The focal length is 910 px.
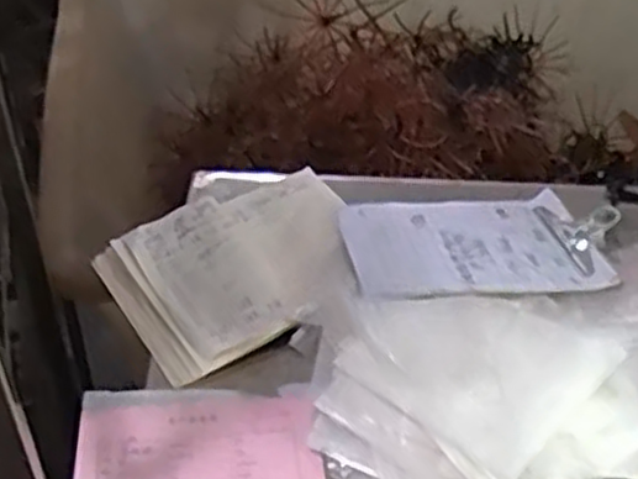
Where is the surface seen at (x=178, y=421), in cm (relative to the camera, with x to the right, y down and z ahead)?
(-10.5, 13.5, 66.8)

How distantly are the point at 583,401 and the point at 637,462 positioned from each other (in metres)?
0.05

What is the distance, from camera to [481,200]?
86.5 cm

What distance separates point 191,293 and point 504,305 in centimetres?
25.4

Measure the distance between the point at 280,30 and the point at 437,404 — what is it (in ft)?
3.27

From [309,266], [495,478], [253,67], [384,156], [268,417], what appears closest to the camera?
[495,478]

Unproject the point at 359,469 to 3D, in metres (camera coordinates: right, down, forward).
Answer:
(0.028, 0.161, 0.636)

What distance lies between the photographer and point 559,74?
5.192 ft

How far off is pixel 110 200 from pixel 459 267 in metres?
0.73

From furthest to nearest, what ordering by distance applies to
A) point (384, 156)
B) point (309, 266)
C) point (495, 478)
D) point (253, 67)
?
point (253, 67) → point (384, 156) → point (309, 266) → point (495, 478)

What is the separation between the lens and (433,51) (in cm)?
152.0

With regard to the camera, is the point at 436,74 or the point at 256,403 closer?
the point at 256,403

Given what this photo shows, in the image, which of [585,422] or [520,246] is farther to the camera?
[520,246]

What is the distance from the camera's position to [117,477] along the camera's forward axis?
63.1cm

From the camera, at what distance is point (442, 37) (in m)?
1.53

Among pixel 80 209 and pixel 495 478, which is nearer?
pixel 495 478

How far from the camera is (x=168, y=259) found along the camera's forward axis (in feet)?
2.58

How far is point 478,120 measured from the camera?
1.34m

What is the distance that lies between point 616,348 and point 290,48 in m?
0.96

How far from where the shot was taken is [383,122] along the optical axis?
1.29 m

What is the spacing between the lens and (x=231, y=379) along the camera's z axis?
2.318 ft

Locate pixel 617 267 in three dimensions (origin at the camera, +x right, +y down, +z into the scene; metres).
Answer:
(0.247, 0.023, 0.768)

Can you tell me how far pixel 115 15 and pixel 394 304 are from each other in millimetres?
845
